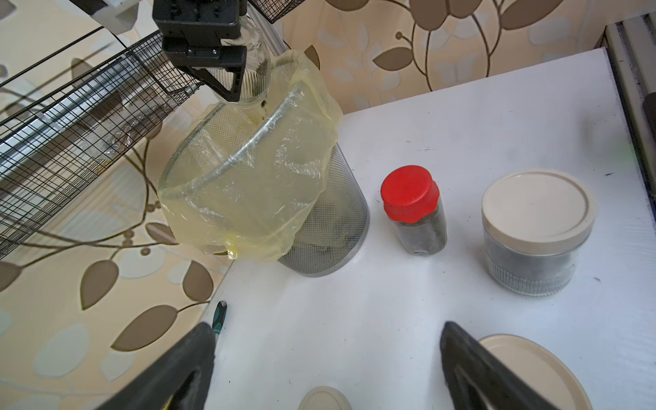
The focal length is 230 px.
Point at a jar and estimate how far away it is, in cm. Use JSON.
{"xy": [408, 190], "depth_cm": 28.2}
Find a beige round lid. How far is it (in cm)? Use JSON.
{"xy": [529, 360], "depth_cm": 21.6}
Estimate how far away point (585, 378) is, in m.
0.216
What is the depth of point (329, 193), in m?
0.334
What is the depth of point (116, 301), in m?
0.455
